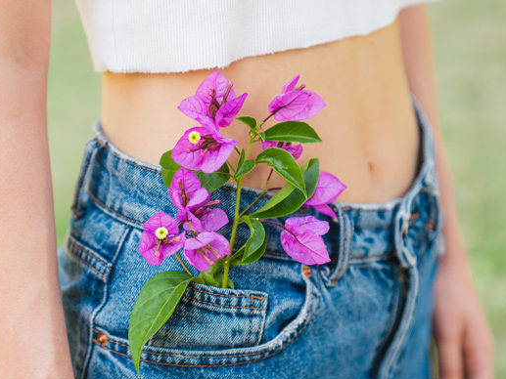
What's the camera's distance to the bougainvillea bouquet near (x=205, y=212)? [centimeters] About 52.2 cm from the camera.
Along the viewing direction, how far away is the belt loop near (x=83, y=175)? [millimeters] Maybe 600 mm.
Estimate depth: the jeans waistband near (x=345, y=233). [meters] About 0.592 m from the camera.
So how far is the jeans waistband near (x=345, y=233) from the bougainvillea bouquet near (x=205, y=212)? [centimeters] Best guess: 12.9 cm.
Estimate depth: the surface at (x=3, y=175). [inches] 20.4 in, roughly.
